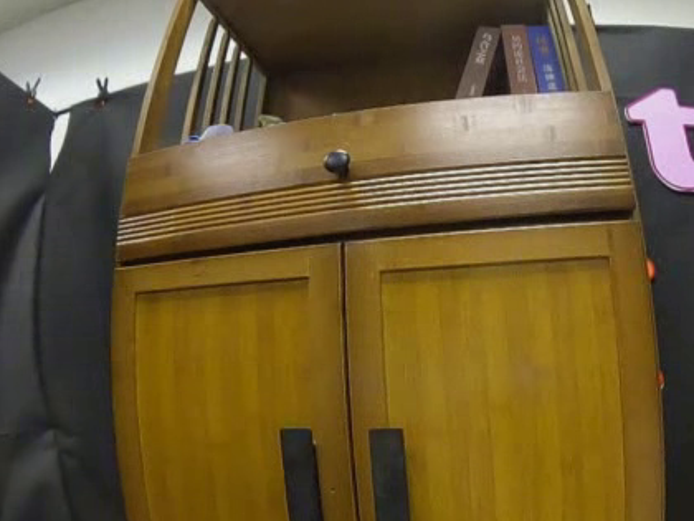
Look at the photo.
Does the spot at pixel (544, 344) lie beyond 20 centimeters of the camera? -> Yes.
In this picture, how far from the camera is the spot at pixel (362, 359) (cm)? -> 49 centimeters.
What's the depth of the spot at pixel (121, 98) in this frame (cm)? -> 142 centimeters.
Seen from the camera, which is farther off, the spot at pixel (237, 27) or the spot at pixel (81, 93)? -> The spot at pixel (81, 93).
